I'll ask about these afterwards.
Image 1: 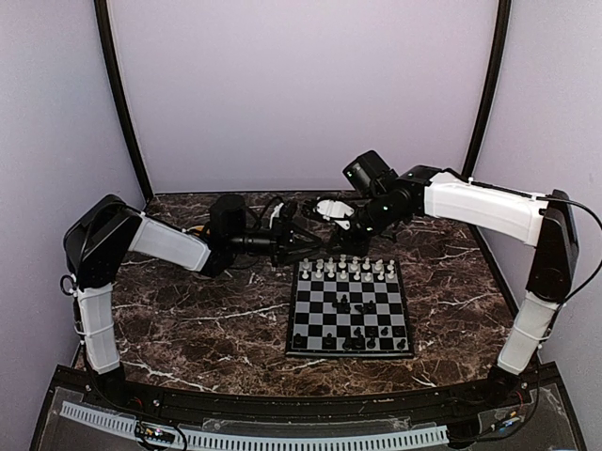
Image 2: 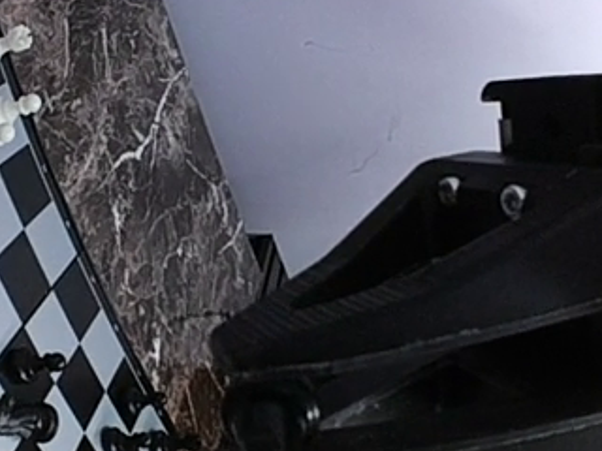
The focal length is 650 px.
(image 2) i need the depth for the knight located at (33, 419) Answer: About 23.8 cm
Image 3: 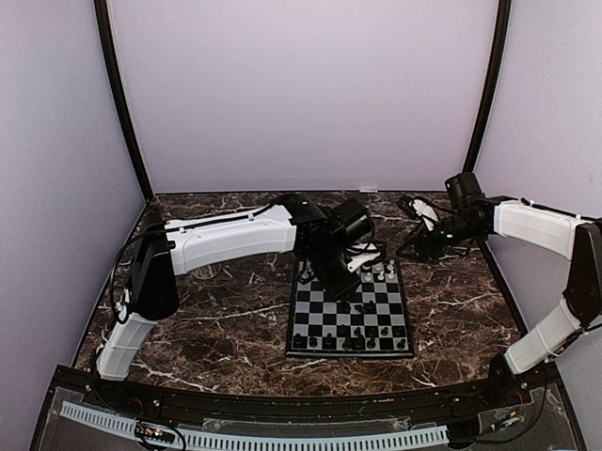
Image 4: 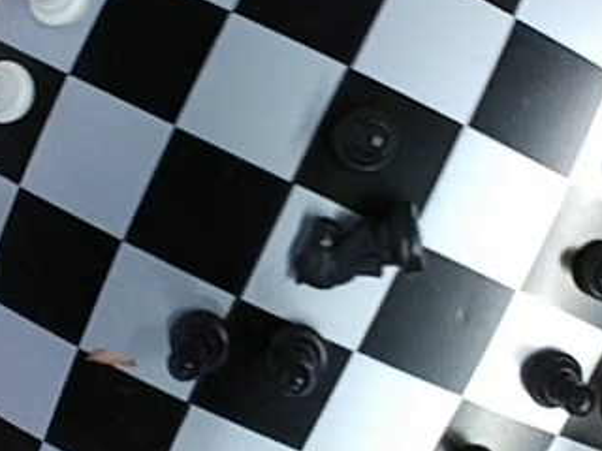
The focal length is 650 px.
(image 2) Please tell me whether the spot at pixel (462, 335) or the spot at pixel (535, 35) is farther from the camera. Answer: The spot at pixel (535, 35)
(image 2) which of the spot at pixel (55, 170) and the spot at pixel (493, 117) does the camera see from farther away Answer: The spot at pixel (493, 117)
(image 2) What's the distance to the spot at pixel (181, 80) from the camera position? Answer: About 56.9 cm
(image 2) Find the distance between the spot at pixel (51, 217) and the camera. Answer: About 30.5 cm
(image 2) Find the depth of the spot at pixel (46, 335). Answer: About 27.9 cm
